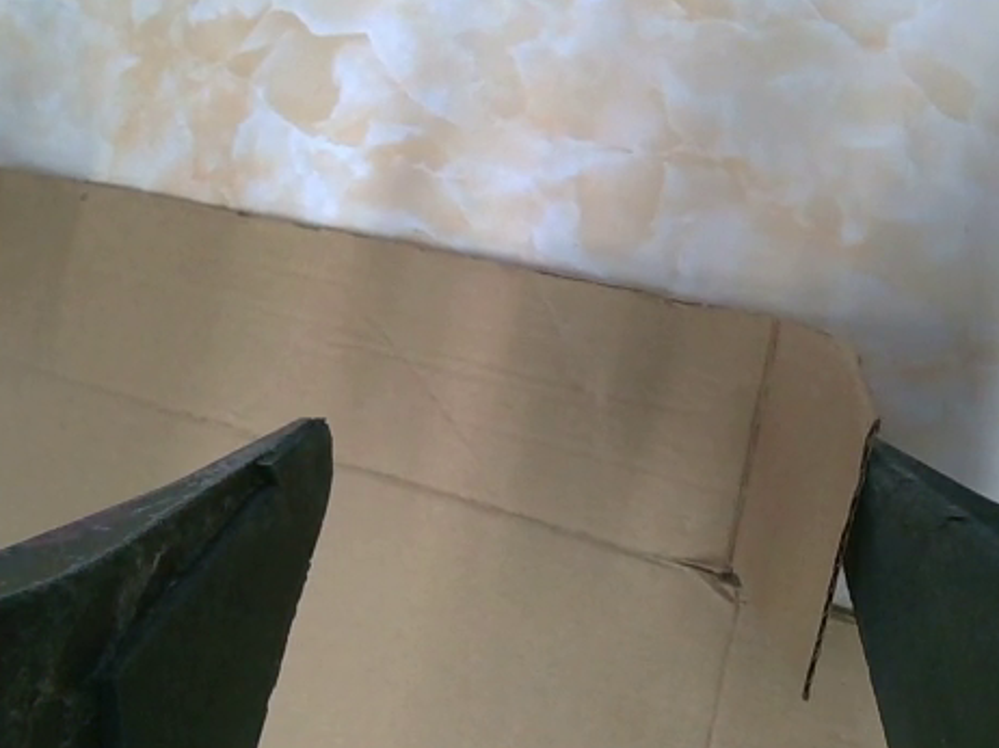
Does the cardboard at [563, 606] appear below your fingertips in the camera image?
Yes.
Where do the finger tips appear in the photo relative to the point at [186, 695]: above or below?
Above.
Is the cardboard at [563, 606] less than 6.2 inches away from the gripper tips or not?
Yes.
